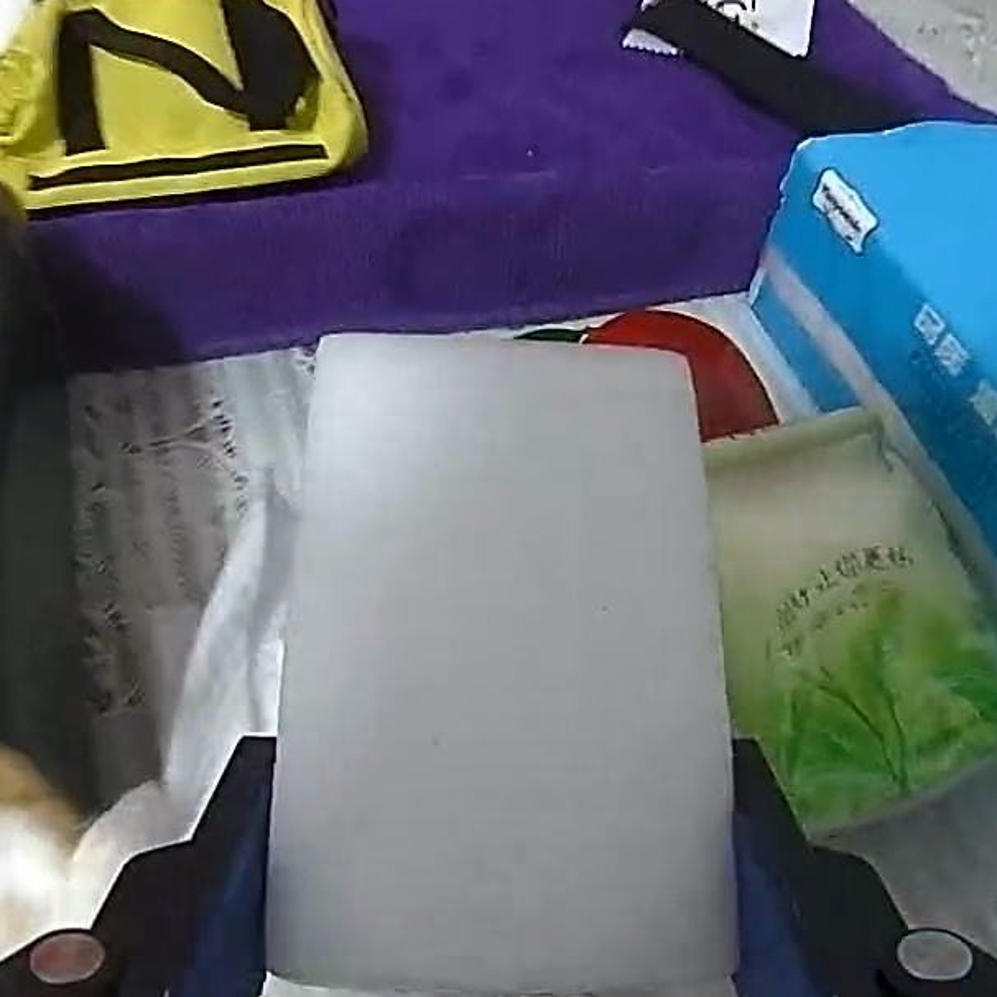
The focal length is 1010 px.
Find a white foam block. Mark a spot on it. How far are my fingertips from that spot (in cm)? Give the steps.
Where the fingertips would meet: at (493, 769), depth ≈ 13.1 cm
White foam block: at (499, 718), depth ≈ 10.7 cm
Ahead = object depth - fingertip depth = 10.7 - 13.1 = -2.4 cm
Right of the fingertips ≈ 0.1 cm
Down from the fingertips ≈ -1.2 cm
Total distance = sqrt(ahead^2 + right^2 + down^2) = sqrt((-2.4)^2 + 0.1^2 + (-1.2)^2) = 2.7 cm
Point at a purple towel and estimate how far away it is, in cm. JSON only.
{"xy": [509, 117], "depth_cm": 28.3}
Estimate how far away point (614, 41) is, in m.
0.319
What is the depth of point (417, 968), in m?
0.093
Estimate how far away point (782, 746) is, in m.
0.164
